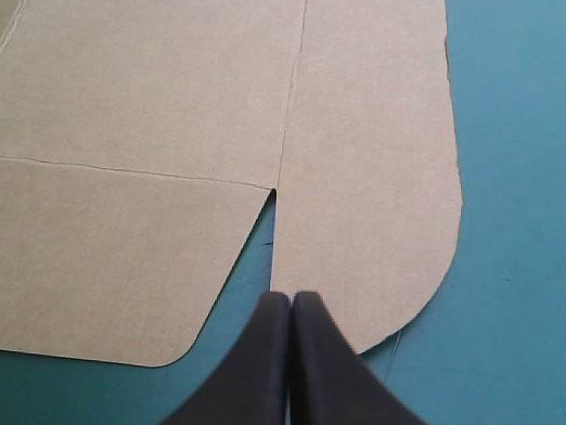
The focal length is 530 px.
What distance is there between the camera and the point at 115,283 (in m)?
0.253

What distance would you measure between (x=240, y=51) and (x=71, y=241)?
153 mm

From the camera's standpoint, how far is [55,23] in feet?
1.091

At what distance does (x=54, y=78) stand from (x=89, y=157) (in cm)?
6.3

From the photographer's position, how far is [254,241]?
26.6 cm

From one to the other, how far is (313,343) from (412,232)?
0.605 feet

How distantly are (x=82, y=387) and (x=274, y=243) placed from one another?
4.15 inches

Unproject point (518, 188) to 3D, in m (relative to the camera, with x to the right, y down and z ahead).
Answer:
(0.125, -0.013, 0.284)

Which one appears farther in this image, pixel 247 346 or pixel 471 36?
pixel 471 36

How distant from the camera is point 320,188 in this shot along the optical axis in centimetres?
28.1

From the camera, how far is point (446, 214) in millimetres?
276

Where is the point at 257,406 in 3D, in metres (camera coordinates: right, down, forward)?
(-0.004, 0.027, 0.076)

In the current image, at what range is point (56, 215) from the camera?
27.0cm

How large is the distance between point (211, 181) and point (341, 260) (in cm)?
7.9

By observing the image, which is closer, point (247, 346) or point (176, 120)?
point (247, 346)

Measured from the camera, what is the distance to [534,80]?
0.319 metres

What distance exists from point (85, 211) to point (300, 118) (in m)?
0.125

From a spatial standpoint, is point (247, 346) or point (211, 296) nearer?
point (247, 346)

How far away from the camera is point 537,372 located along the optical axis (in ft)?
0.794

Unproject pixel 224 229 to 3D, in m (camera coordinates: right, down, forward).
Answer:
(-0.029, 0.008, 0.268)

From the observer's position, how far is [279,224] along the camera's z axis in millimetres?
271
